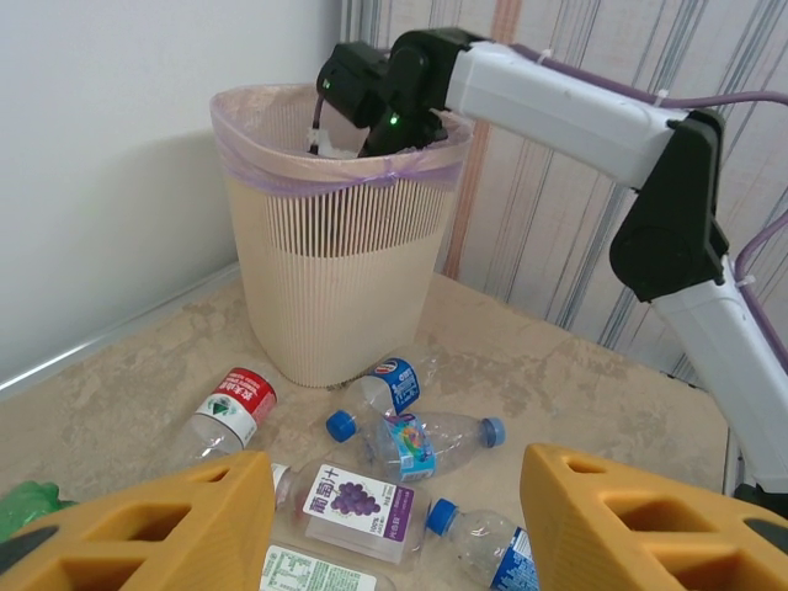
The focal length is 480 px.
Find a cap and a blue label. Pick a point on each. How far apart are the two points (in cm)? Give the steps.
Cap: at (441, 516), depth ≈ 43.5 cm
Blue label: at (395, 372), depth ≈ 55.1 cm
Gap in the image plane ≈ 11.9 cm
Depth gap = 55.1 - 43.5 = 11.6 cm
Straight-line distance = √(gap in the image plane² + depth gap²) = √(11.9² + 11.6²) = 16.6 cm
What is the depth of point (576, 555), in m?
0.068
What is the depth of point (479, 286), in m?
0.892
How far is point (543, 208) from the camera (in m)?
0.759
